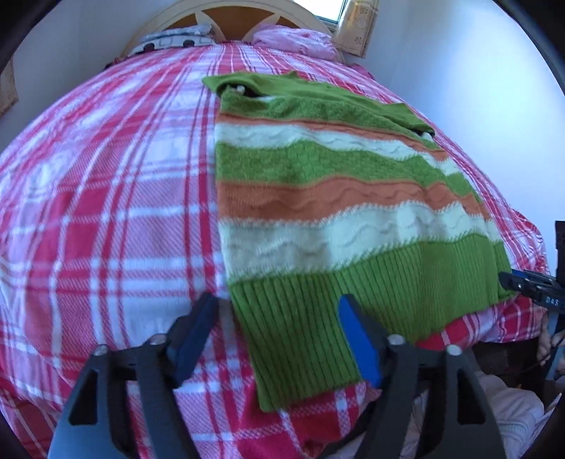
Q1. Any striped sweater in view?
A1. Yes.

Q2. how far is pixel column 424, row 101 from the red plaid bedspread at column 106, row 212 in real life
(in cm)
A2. 225.4

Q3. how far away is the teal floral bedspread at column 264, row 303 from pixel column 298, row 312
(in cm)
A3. Teal floral bedspread not found.

